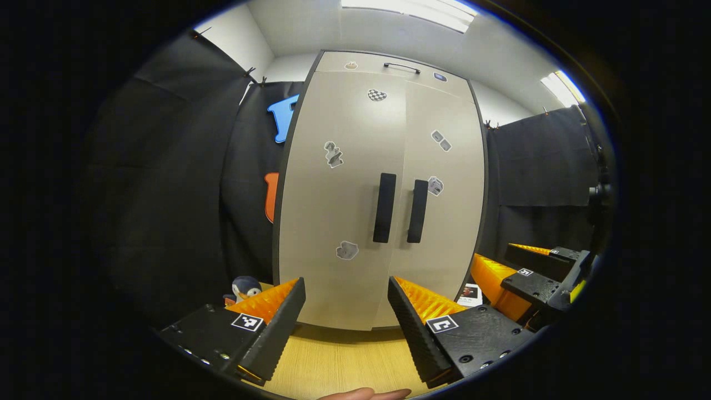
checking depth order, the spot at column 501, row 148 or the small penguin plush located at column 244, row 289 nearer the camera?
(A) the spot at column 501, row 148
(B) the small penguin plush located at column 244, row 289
(B) the small penguin plush located at column 244, row 289

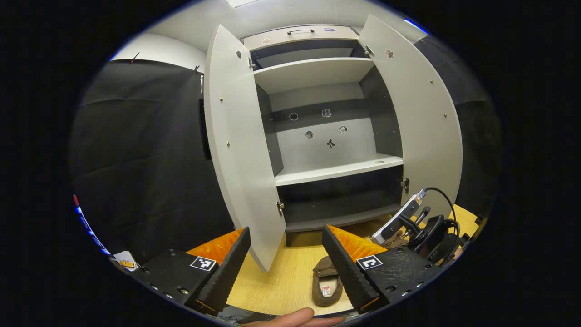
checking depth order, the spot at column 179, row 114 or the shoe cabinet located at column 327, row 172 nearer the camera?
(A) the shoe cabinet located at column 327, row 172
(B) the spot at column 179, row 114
(A) the shoe cabinet located at column 327, row 172

